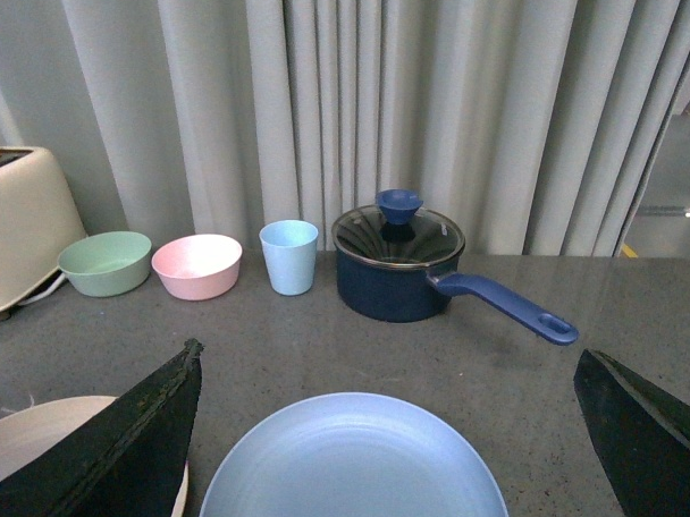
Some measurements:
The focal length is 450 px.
Q: The surface at 283,331 is further than the surface at 672,503 by how much, in cm? Tell me briefly.
A: 46.7cm, approximately.
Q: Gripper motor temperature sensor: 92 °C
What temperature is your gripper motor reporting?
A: 92 °C
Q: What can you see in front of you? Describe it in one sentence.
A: A grey surface in front of pale curtains holds a dark blue saucepan, a light blue cup, a green bowl, a pink bowl, a light blue plate, a beige plate and part of a cream appliance.
Q: Would the surface at 552,256 be more than 90cm from the camera in this shot? (Y/N)
A: N
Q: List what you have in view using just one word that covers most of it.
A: Kitchenware
Q: How much distance separates the camera from the light blue plate located at 352,465, in cm? Tell me briefly.
A: Depth: 38.4cm.
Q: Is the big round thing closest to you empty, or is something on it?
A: It is empty
